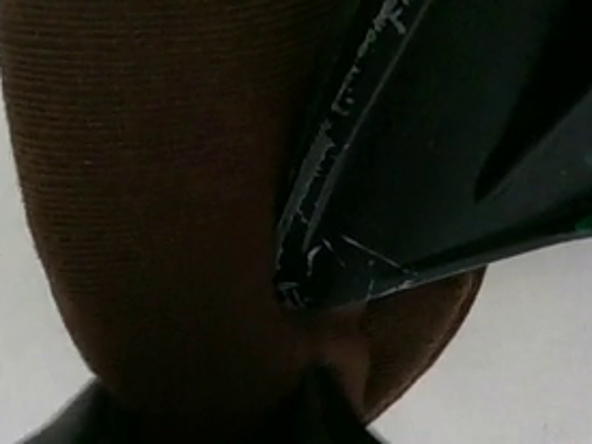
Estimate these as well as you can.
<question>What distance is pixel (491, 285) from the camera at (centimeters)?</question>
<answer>15 cm</answer>
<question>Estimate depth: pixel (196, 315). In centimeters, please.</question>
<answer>11 cm</answer>
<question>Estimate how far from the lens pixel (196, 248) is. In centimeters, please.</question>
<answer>11 cm</answer>
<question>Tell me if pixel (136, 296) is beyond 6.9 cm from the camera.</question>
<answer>Yes</answer>
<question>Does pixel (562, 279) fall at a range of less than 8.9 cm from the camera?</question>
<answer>No</answer>
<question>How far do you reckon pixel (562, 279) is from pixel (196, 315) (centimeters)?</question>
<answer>7 cm</answer>
